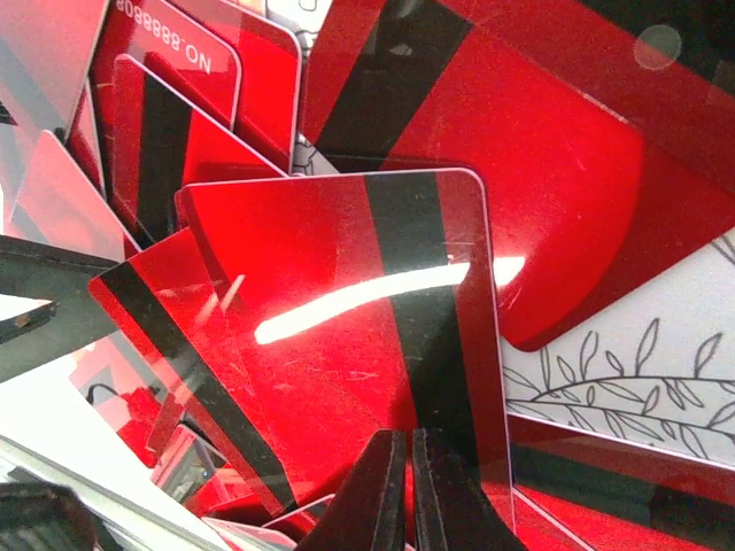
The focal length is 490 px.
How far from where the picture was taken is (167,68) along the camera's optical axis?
3.37 inches

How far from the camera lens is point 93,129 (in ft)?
0.343

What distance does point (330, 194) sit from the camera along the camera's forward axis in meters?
0.076

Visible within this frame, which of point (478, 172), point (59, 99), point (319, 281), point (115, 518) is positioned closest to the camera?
point (478, 172)

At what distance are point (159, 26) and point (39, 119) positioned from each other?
0.054 m

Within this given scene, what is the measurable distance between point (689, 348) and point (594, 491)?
0.034 metres

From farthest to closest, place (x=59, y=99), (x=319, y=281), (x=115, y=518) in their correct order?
(x=115, y=518) → (x=59, y=99) → (x=319, y=281)

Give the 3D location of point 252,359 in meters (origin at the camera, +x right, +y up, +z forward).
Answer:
(-0.024, -0.018, 0.105)

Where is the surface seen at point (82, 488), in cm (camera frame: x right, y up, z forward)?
(-20.5, -15.4, 36.9)

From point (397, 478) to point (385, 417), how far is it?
0.063 ft

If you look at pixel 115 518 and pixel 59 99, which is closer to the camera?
pixel 59 99

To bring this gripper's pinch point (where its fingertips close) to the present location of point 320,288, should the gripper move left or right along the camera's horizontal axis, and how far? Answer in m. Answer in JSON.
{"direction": "left", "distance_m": 0.017}

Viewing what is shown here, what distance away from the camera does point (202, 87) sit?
0.083 m

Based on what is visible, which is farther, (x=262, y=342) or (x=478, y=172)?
(x=262, y=342)

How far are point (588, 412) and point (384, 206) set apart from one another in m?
0.043

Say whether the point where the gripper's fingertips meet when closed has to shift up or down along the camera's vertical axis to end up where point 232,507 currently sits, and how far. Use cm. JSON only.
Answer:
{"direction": "down", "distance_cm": 3.3}

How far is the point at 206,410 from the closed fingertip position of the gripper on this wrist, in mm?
57

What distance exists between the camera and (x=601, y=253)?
0.058 m

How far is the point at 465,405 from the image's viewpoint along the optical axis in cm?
8.3

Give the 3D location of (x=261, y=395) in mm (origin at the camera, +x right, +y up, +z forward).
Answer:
(-23, -26, 109)

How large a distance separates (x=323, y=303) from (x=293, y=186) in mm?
21

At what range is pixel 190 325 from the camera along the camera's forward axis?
10.9 centimetres

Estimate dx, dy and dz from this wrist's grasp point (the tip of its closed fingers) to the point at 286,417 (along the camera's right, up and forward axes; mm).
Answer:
(-27, 4, 15)

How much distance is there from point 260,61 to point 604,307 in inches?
2.37

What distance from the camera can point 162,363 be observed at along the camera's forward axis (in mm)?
121

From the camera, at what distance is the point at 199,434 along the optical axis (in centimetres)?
13.8

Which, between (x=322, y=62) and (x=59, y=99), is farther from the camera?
(x=59, y=99)
